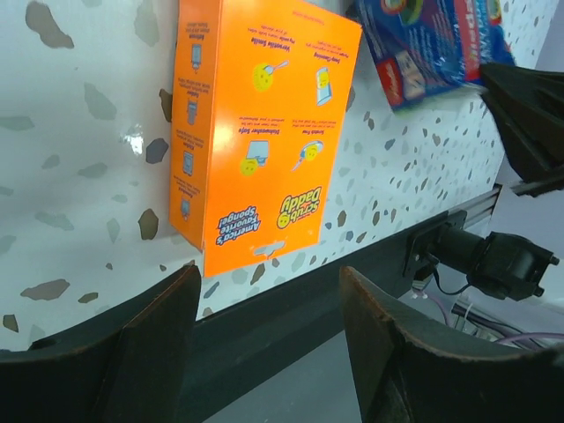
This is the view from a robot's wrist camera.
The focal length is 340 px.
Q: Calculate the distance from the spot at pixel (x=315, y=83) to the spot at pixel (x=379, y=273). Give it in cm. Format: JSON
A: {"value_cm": 32.1}
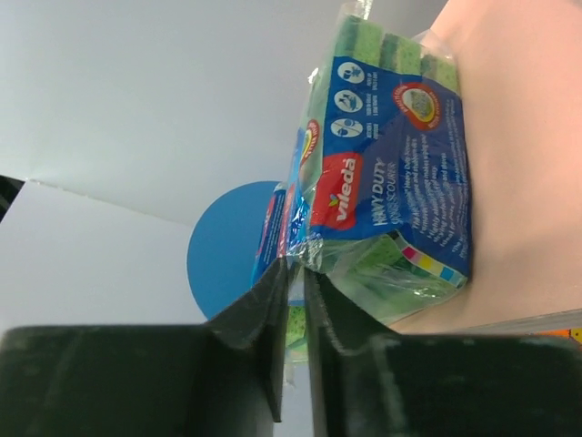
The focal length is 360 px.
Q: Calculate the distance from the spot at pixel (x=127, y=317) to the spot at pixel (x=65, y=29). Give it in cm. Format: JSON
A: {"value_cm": 45.8}
